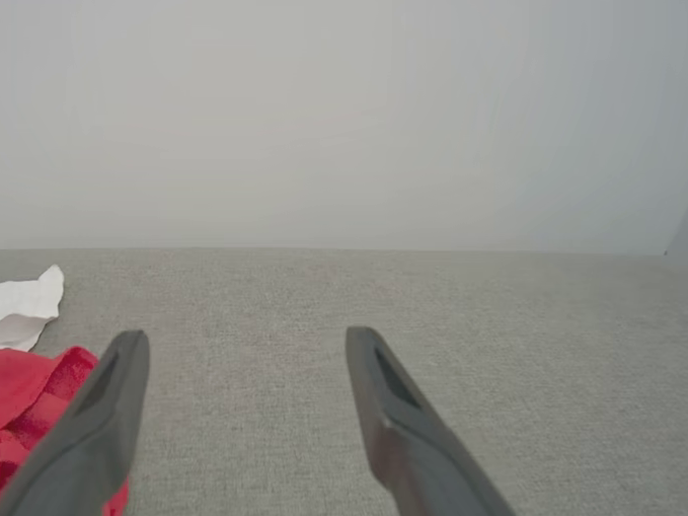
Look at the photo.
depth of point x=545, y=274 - 43.8 centimeters
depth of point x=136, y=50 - 48.9 centimeters
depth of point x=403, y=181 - 64.6 centimeters
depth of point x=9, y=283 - 32.6 centimeters
